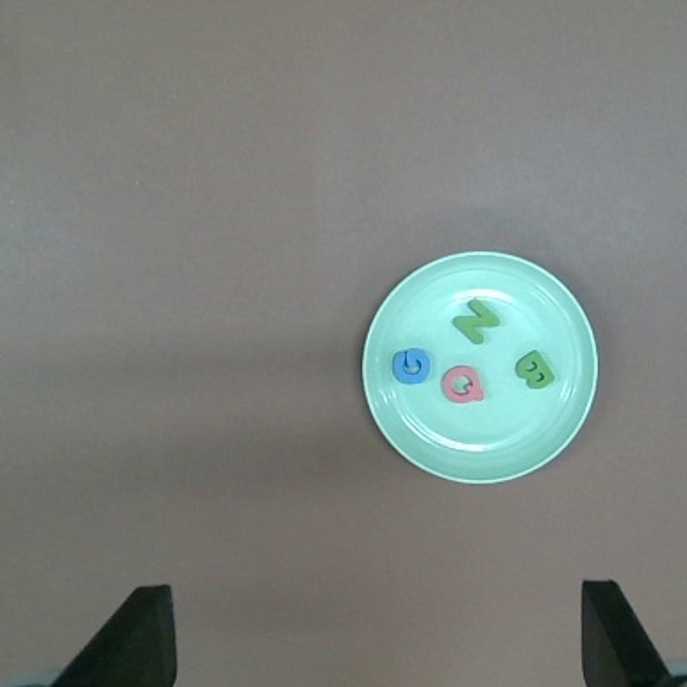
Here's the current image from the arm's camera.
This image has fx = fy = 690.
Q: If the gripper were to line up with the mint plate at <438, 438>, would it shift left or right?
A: right
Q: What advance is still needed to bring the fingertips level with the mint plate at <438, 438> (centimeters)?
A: 43.5
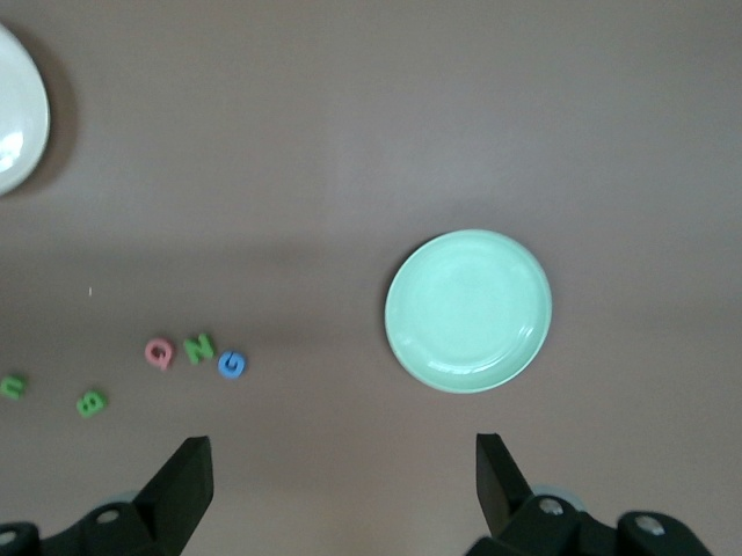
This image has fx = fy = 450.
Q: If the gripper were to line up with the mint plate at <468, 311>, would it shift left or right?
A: right
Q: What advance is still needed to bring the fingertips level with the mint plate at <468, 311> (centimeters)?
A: 39.1
